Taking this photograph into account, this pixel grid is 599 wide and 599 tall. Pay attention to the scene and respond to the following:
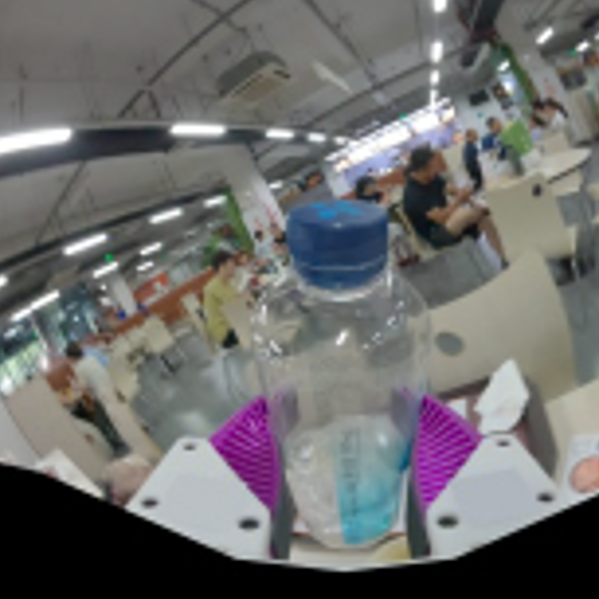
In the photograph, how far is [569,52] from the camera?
358.0 cm

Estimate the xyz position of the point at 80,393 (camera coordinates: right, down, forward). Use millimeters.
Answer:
(-2465, 1103, 3083)

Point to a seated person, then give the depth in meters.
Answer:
[428,201], 2.197 meters

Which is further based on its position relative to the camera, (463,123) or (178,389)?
(463,123)

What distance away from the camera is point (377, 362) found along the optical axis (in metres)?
0.08

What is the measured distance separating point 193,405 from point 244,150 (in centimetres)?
516.5

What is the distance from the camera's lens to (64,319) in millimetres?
6097

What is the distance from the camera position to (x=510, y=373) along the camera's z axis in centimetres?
45.4

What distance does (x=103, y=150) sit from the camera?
316.3cm

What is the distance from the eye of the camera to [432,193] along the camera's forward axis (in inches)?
85.52

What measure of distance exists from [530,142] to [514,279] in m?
1.84

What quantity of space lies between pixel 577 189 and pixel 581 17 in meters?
5.87

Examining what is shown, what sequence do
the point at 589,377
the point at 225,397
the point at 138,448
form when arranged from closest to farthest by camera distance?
the point at 589,377 → the point at 138,448 → the point at 225,397

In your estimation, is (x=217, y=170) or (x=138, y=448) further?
(x=217, y=170)

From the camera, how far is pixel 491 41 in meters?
4.19

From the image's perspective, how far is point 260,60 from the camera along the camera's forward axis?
3.16 metres

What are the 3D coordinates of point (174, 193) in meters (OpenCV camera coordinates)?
(-2.811, -2.216, 6.905)

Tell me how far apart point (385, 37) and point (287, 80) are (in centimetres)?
217.7

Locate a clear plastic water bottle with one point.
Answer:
(342, 373)
